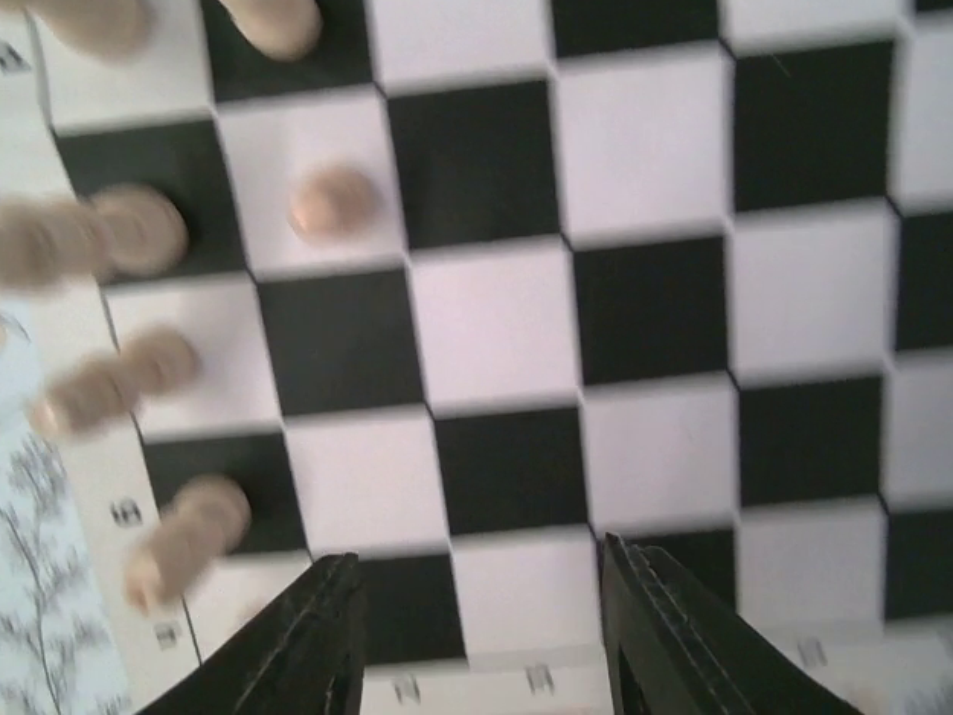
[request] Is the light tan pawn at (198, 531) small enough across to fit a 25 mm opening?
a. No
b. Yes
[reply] b. Yes
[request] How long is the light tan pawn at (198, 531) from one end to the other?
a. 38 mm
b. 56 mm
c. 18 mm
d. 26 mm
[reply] a. 38 mm
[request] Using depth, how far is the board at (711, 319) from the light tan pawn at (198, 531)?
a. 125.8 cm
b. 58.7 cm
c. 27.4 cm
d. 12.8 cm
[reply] d. 12.8 cm
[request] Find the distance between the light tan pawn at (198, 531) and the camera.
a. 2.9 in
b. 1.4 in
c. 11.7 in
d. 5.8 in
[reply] d. 5.8 in
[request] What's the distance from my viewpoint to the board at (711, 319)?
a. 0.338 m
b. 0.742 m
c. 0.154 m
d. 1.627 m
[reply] c. 0.154 m
